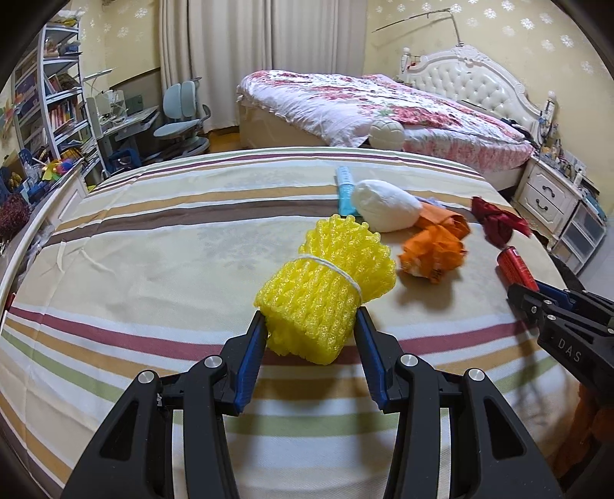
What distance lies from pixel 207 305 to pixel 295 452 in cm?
10.8

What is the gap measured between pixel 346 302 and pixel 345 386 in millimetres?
49

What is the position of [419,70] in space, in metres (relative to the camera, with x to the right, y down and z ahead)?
(1.267, -2.177, 1.848)

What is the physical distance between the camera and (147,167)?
33.3 centimetres

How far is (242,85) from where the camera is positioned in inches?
55.41

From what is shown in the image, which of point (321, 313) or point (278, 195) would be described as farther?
point (278, 195)

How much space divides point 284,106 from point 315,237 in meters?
0.958

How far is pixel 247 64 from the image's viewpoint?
6.118ft

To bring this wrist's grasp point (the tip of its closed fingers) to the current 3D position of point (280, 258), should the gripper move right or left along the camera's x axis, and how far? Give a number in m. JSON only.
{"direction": "left", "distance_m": 0.022}

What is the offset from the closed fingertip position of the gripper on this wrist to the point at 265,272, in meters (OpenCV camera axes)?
(-0.032, -0.024, 0.039)

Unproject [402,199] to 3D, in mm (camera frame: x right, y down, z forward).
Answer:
(77, -49, 183)

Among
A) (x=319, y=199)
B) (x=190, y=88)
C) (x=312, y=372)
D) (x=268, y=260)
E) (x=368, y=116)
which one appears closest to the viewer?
(x=312, y=372)

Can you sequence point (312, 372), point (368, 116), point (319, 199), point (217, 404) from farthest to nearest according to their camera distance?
point (368, 116), point (319, 199), point (312, 372), point (217, 404)

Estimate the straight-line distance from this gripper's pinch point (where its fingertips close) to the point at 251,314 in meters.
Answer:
0.040

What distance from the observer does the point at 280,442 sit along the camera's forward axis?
0.297 feet

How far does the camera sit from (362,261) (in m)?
0.114

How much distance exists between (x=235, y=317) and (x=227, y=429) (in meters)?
0.071

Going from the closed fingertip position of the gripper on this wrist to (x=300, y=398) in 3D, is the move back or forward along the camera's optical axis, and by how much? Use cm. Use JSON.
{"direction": "back", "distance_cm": 2.3}

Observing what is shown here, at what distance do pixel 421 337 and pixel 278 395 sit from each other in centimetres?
9.4

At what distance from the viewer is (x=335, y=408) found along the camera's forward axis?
0.104 metres

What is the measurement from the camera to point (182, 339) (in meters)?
0.128

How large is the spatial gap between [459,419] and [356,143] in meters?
0.613

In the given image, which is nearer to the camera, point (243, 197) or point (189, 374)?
point (189, 374)

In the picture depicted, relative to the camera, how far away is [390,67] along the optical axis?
2.222m

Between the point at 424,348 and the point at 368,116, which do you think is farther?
the point at 368,116

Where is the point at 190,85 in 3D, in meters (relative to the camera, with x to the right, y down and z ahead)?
(-1.106, -1.599, 1.525)

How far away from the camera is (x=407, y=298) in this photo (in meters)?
0.153
